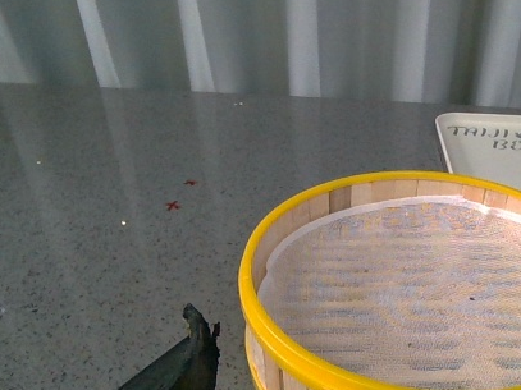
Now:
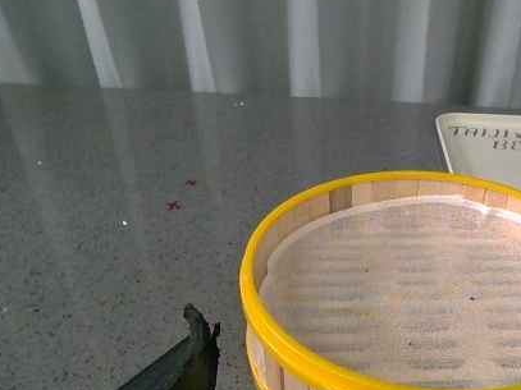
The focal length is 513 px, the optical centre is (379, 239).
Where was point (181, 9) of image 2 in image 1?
[180, 9]
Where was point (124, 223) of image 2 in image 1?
[123, 223]
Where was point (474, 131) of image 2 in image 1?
[474, 130]
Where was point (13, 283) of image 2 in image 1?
[11, 283]
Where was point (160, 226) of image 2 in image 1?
[159, 227]
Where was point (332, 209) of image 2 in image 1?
[331, 209]
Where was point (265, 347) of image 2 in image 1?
[264, 347]
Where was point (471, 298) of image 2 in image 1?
[471, 299]
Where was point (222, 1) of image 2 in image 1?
[221, 1]
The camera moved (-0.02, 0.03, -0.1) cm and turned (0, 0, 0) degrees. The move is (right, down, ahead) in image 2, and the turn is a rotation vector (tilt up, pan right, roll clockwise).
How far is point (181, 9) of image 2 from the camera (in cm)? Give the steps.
Match in image 1: (180, 9)
Lens distortion: small
Corrected for the turn = (180, 9) rotated by (0, 0, 0) degrees = (180, 9)
Disparity in x = 180 - 181 = -1 px, too small to triangulate
Estimated depth ≈ 68.9 cm
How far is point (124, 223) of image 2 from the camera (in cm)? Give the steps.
Match in image 1: (123, 223)
Lens distortion: small
Corrected for the turn = (123, 223) rotated by (0, 0, 0) degrees = (123, 223)
Disparity in x = 123 - 124 = -1 px, too small to triangulate
Estimated depth ≈ 43.6 cm
